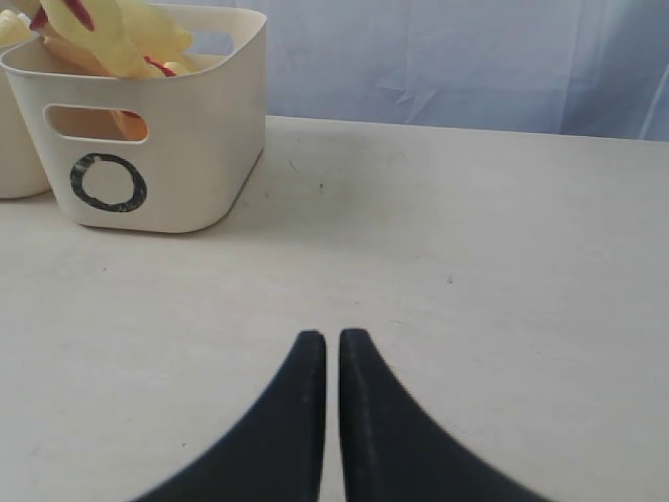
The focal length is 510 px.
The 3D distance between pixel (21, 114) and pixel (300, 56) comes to 16.9 inches.
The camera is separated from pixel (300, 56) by 30.8 inches.
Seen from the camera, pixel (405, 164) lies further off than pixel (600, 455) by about 11.7 inches.
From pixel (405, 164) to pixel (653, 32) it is 15.5 inches.
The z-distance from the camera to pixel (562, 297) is 15.8 inches.
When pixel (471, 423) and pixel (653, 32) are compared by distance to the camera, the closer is pixel (471, 423).
